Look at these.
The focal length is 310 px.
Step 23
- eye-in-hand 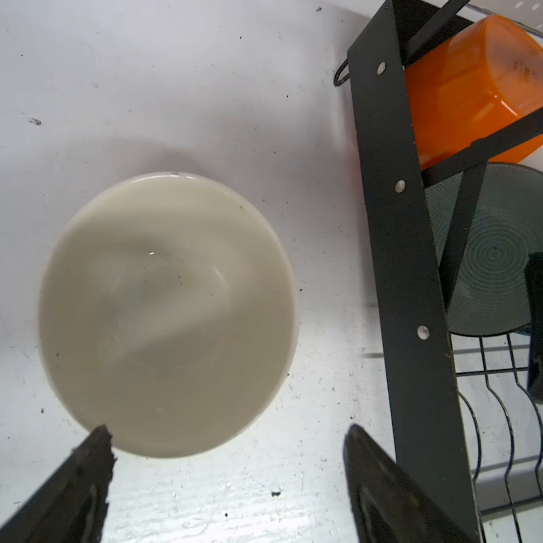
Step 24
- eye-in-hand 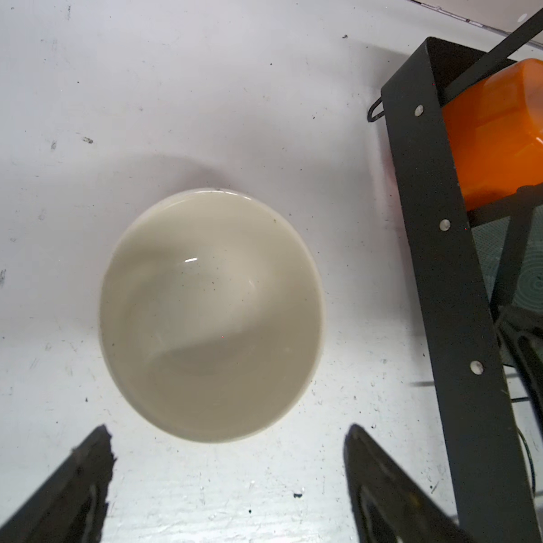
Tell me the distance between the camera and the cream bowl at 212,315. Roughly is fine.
21 cm

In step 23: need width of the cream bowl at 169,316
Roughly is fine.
11 cm

